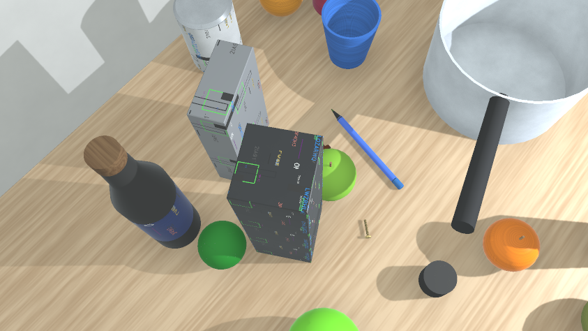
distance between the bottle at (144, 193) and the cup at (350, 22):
38.3 cm.
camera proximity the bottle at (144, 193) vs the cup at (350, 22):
The bottle.
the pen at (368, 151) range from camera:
63.6 cm.
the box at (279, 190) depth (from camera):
40.4 cm.
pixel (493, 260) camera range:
55.3 cm.
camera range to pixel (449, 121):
64.4 cm.
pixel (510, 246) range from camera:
53.6 cm.
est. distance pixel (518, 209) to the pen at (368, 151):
19.8 cm.
